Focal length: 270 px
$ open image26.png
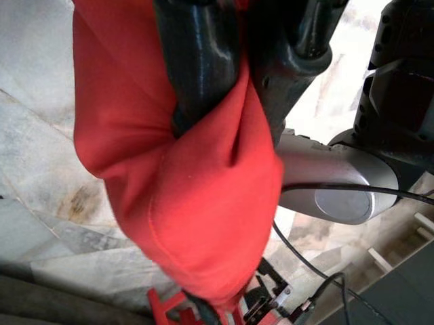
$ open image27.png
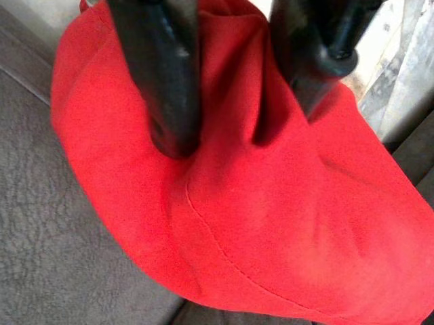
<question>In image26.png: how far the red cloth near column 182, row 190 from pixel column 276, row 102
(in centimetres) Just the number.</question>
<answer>3.2</answer>
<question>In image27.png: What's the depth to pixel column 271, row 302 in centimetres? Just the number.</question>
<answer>8.7</answer>
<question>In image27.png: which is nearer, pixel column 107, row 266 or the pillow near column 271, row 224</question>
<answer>pillow near column 271, row 224</answer>
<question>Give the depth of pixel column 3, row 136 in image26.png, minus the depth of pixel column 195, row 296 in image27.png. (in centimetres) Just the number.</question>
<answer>61.3</answer>
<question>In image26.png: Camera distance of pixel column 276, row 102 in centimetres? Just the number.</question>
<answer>6.7</answer>
